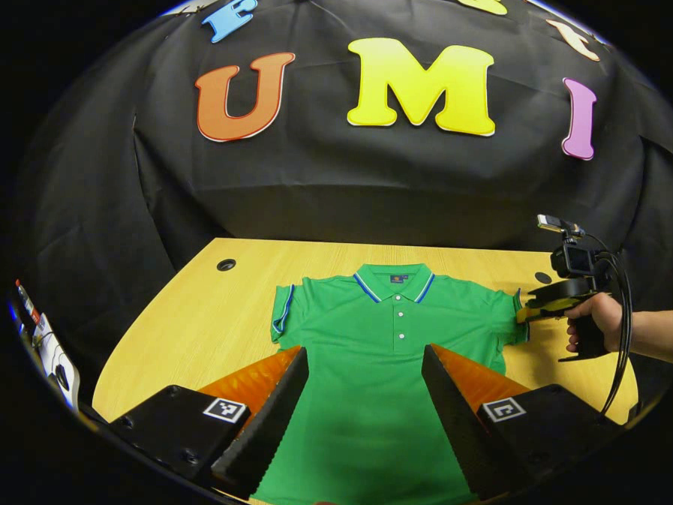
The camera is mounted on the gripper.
What's the camera depth reading for the shirt at column 383, row 356?
Approx. 31.7 cm
The spot at pixel column 541, row 371 — depth?
Approx. 22.8 cm
I need to know if the spot at pixel column 561, row 324 is closer than 17 cm to the camera.
No
What's the length of the vector from the spot at pixel column 337, row 317 to the shirt at column 383, row 356?
Approx. 11.9 cm
how far between the spot at pixel column 561, row 324 and the spot at pixel column 507, row 259
Approx. 26.4 cm
For the spot at pixel column 352, row 196 and the spot at pixel column 337, row 317, which is farther from the camera?
The spot at pixel column 352, row 196
